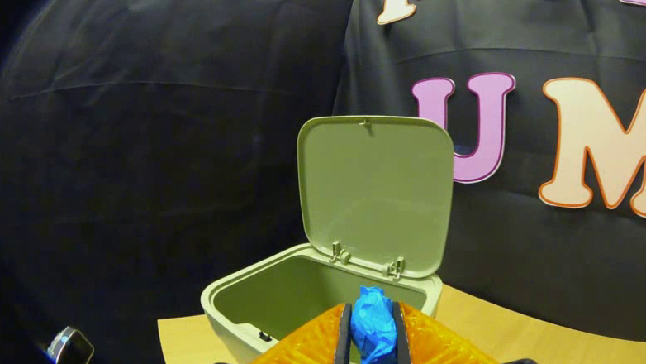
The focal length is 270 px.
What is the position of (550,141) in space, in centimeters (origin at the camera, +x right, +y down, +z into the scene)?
(47.8, -10.5, 39.8)

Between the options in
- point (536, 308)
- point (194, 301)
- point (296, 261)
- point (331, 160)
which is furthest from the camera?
point (194, 301)

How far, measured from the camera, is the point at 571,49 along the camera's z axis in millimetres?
302

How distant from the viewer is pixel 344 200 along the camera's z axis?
309 millimetres

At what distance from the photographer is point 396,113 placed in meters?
0.814

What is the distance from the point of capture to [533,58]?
396 millimetres

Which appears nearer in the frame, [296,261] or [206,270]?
[296,261]

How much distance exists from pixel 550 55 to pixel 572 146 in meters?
0.252

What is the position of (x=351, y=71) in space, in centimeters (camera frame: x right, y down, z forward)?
(10.1, -52.0, 100.2)

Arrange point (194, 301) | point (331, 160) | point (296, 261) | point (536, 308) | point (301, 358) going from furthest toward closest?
point (194, 301), point (536, 308), point (296, 261), point (331, 160), point (301, 358)

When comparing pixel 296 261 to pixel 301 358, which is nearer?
pixel 301 358

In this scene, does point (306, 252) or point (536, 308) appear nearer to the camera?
point (306, 252)

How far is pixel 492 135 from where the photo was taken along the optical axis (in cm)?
52.8

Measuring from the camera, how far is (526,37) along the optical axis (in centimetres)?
39.6

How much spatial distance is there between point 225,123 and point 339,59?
0.571 metres

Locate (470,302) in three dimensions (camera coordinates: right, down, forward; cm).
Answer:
(40.2, 39.5, 58.7)

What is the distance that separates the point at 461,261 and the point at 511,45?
0.687 m

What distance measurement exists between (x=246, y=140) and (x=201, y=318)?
60.4cm

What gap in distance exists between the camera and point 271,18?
2.464 feet

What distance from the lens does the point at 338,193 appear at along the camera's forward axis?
1.017 ft

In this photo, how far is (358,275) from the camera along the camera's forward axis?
1.045 ft

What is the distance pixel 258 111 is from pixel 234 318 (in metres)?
0.712

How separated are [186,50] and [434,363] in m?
0.901
